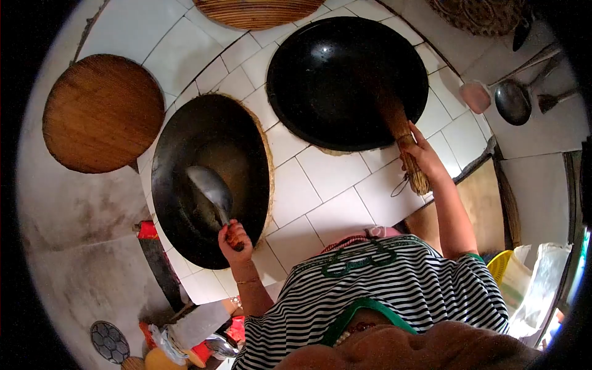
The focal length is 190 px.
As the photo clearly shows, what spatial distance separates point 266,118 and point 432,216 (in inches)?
21.47

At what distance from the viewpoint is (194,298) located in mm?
670

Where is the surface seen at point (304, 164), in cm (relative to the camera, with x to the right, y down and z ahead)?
(-0.4, -5.5, 51.3)

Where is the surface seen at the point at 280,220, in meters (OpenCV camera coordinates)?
(-0.073, 0.103, 0.536)

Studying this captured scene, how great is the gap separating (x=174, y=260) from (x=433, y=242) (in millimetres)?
1013

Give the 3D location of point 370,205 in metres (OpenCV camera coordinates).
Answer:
(0.169, 0.056, 0.478)

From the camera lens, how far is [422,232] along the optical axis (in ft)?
1.412

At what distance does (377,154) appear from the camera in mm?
471

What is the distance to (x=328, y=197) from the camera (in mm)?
502

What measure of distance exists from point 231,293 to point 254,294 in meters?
0.286

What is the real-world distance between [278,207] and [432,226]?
1.439 feet

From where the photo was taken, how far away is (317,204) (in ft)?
1.681

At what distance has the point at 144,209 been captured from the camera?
1355mm

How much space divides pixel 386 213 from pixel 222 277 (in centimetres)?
62.0

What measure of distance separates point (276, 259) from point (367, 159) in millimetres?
392

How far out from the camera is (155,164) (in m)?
0.661

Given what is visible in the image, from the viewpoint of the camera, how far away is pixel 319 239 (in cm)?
51.9

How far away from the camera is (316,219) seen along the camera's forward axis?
0.515 meters
